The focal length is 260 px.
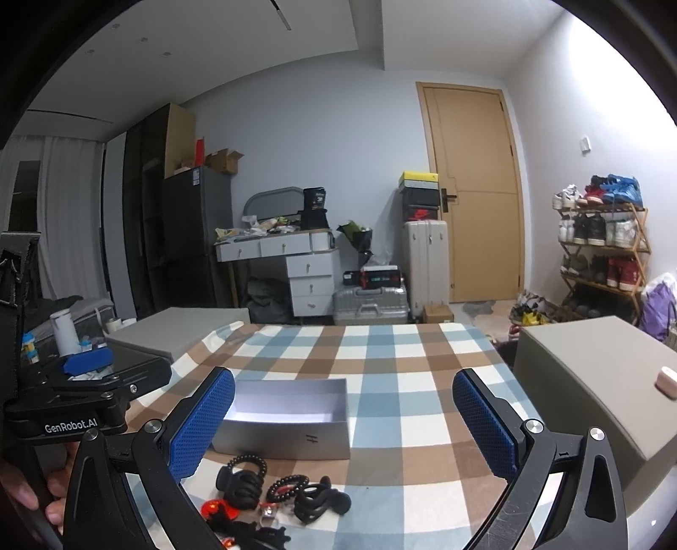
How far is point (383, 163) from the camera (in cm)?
206.2

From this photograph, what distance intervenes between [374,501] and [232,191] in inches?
104.87

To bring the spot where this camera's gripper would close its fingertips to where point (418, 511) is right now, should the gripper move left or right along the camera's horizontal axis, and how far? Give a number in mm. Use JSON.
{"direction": "right", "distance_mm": 71}

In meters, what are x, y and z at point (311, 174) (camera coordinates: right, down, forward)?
(-0.301, -1.071, 2.156)

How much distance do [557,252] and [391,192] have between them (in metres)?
1.525

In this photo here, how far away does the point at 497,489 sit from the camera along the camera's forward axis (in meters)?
0.183

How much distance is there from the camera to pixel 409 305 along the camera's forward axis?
1813 mm

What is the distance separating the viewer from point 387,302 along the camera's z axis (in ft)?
5.263

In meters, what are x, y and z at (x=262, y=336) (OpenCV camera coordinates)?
(-0.227, 0.119, 0.689)

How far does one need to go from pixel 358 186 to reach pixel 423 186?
64.3 centimetres

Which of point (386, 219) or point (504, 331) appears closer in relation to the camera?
point (504, 331)

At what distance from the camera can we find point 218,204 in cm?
205.5

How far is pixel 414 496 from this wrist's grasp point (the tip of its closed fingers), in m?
0.203

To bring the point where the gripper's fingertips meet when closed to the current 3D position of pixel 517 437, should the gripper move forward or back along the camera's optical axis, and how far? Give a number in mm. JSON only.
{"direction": "back", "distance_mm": 71}

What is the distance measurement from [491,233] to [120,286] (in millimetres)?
3987

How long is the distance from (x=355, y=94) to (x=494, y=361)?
98.23 inches

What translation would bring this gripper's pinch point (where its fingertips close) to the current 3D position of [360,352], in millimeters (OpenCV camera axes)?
(33, 92, 438)

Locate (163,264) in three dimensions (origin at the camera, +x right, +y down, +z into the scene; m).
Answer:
(-1.752, -0.287, 2.071)

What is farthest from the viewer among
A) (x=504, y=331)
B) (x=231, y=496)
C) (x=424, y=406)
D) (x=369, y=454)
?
(x=504, y=331)

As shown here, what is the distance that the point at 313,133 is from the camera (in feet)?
6.758

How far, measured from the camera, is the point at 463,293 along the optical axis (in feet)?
7.361

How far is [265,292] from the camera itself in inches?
84.00

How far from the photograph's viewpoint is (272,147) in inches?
83.95

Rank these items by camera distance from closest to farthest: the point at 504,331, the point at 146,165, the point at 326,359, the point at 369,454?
the point at 369,454 < the point at 326,359 < the point at 504,331 < the point at 146,165

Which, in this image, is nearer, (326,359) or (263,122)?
(326,359)

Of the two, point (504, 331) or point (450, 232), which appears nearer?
point (504, 331)

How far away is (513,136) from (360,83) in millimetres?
1555
